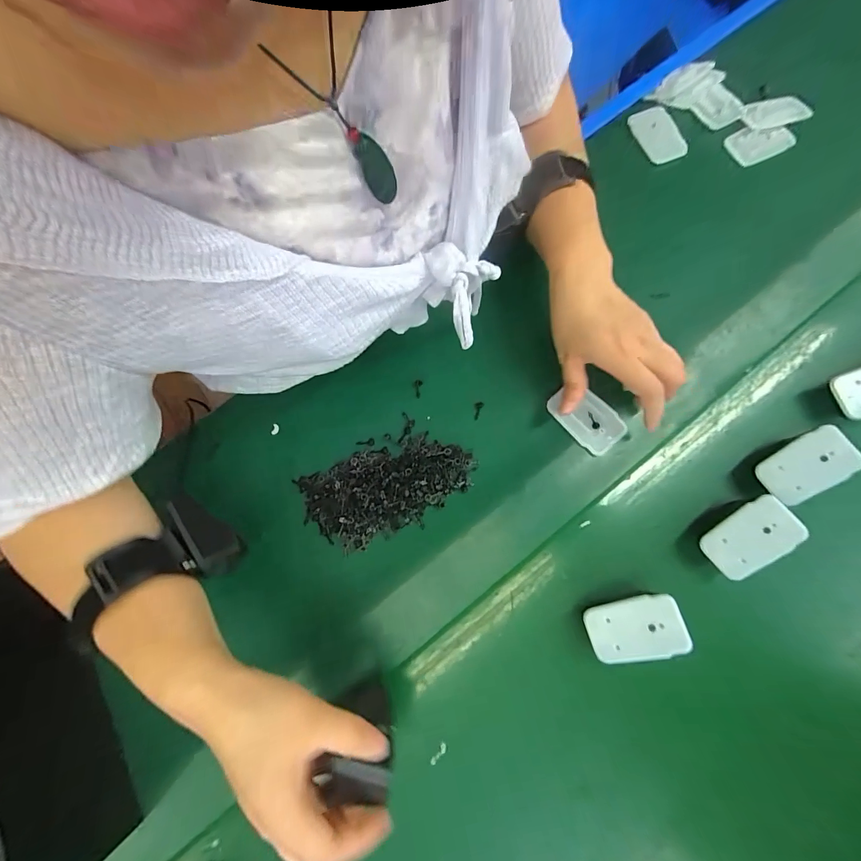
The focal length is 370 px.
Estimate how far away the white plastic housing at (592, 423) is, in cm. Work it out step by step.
Edges: (559, 389), (613, 447)
Actual span ≈ 7.4 cm
Apparent span = √((613 - 559)² + (447 - 389)²) = 79 px
Depth = focal length × actual span / apparent span = 370 × 7.4 / 79 = 34.7 cm
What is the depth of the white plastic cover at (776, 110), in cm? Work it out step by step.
Edges: (741, 120), (808, 105)
Actual span ≈ 7.5 cm
Apparent span = √((808 - 741)² + (120 - 105)²) = 69 px
Depth = focal length × actual span / apparent span = 370 × 7.5 / 69 = 40.2 cm
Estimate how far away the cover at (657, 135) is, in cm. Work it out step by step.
Edges: (643, 109), (672, 161)
Actual span ≈ 6.5 cm
Apparent span = √((672 - 643)² + (161 - 109)²) = 60 px
Depth = focal length × actual span / apparent span = 370 × 6.5 / 60 = 40.1 cm
